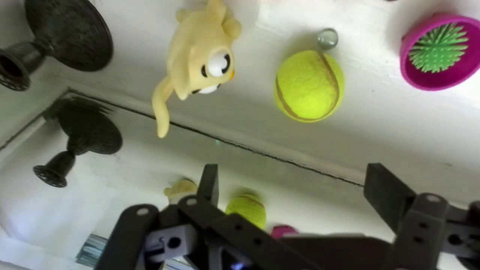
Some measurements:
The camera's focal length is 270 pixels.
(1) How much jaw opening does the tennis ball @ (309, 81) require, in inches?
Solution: Best guess: 2.3 in.
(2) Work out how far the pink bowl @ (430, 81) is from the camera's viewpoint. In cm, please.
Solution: I'd say 23.4 cm.
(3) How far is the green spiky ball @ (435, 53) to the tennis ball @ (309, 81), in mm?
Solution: The distance is about 100 mm.
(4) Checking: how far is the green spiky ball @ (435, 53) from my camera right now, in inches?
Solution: It's 8.5 in away.
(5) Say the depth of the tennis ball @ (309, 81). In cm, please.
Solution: The tennis ball @ (309, 81) sits about 22.2 cm away.
